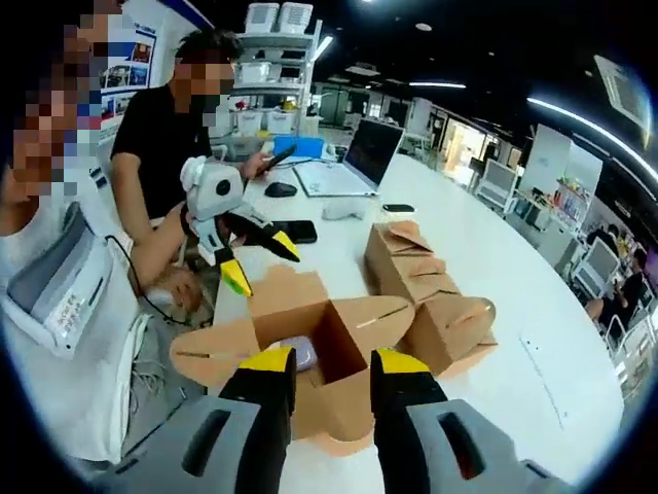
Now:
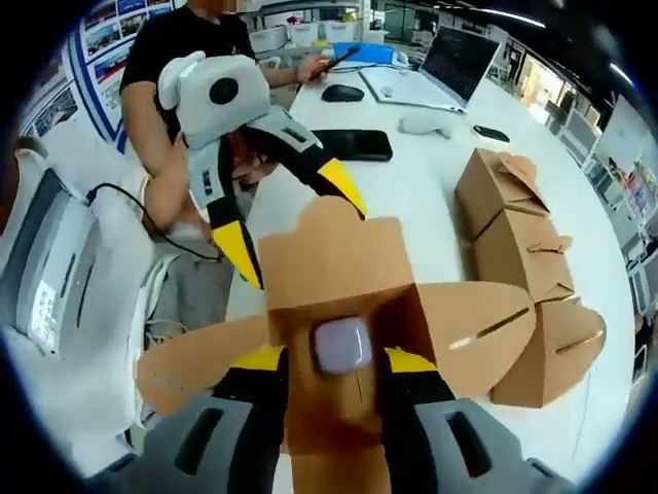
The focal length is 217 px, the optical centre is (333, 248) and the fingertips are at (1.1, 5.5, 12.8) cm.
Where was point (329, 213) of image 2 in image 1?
[280, 267]
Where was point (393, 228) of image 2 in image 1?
[314, 277]
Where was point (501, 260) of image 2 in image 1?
[393, 289]
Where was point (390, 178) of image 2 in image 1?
[315, 253]
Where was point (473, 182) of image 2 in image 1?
[373, 247]
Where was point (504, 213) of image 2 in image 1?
[391, 260]
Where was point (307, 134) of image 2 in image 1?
[264, 218]
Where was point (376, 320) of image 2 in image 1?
[314, 337]
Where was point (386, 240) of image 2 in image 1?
[311, 280]
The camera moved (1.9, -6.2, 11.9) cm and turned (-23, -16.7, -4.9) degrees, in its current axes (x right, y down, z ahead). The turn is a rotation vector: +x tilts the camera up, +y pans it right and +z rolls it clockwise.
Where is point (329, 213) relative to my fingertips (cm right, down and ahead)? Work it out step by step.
Match in image 1: (280, 267)
Lens distortion: small
With the camera's turn undone = (280, 267) rotated by (23, 16.7, 4.9) degrees = (346, 176)
Shift in y = 176 - 213 = -37 px
Pixels from centre = 176 - 248 = -72 px
Depth = (focal length * move down - pixels from centre * move ahead) / shift = (217 * (-6.2) - (-72) * 11.9) / (-37) = (-1345.4 - (-856.8)) / (-37) = -488.6 / (-37) = 13.2 cm
Right of the camera = (x - centre x) * depth / focal length = (329 - 333) * 13.2 / 217 = -0.2 cm
Down from the camera = (y - centre y) * depth / focal length = (213 - 248) * 13.2 / 217 = -2.1 cm
Offset = (right, down, depth) - fingertips = (-0.2, -2.1, 13.2) - (1.1, 5.5, 12.8) = (-1.3, -7.6, 0.4) cm
Between the fingers? no
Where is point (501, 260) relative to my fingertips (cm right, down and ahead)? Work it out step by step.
Match in image 1: (393, 289)
Lens distortion: significant, but it mostly cancels in the depth
With the camera's turn undone = (393, 289) rotated by (23, 16.7, 4.9) degrees = (470, 208)
Shift in y = 208 - 260 = -52 px
Pixels from centre = 208 - 248 = -40 px
Depth = (focal length * move down - pixels from centre * move ahead) / shift = (217 * (-6.2) - (-40) * 11.9) / (-52) = (-1345.4 - (-476)) / (-52) = -869.4 / (-52) = 16.7 cm
Right of the camera ≈ 16.7 cm
Down from the camera ≈ 1.2 cm
Offset = (right, down, depth) - fingertips = (16.7, 1.2, 16.7) - (1.1, 5.5, 12.8) = (15.6, -4.3, 3.9) cm
Between the fingers? no
